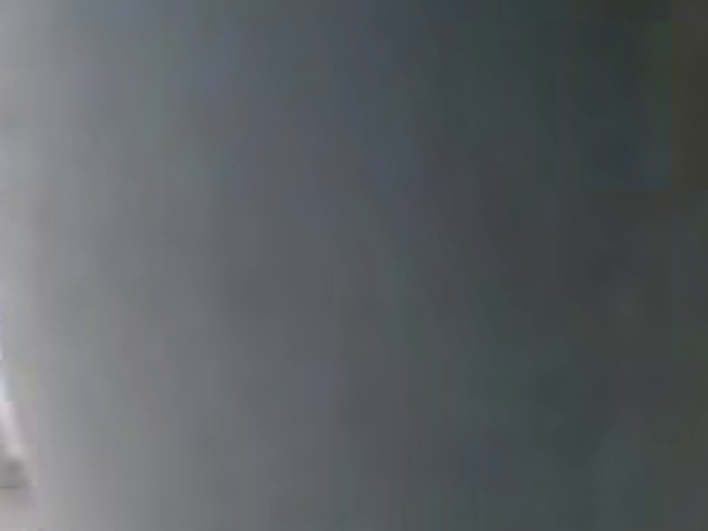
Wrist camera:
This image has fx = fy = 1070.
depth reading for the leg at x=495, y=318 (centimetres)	5
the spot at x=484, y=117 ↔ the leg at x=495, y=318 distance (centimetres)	1
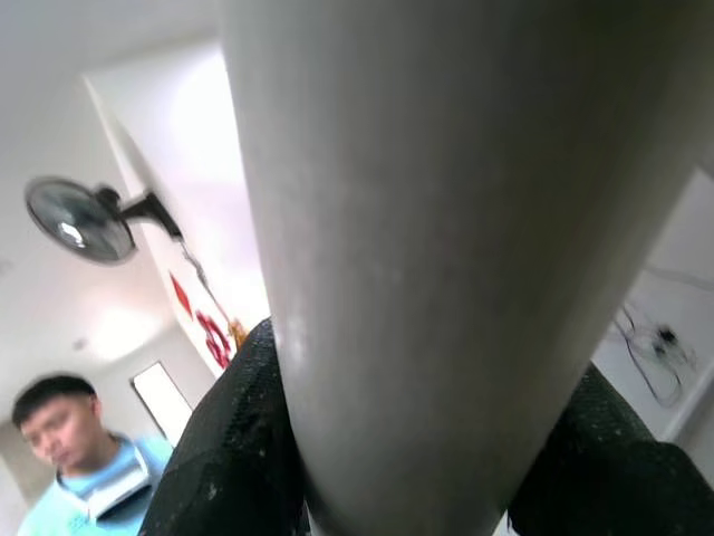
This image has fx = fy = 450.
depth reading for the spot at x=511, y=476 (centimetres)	6
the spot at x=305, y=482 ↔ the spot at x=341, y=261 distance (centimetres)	4
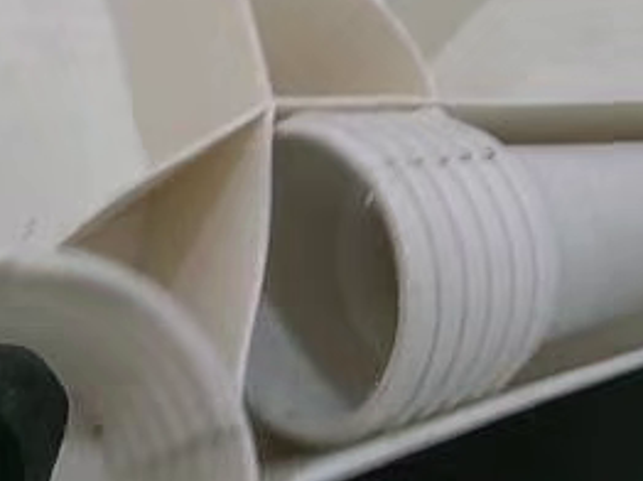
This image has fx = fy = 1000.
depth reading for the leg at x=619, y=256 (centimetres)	17
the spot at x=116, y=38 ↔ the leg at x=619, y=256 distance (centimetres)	9
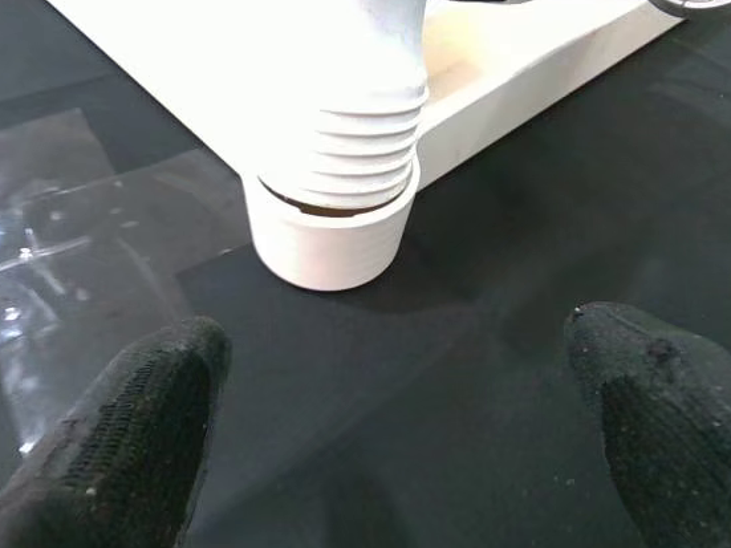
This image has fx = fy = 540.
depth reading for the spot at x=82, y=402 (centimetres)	7
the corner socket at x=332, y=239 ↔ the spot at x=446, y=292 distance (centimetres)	6
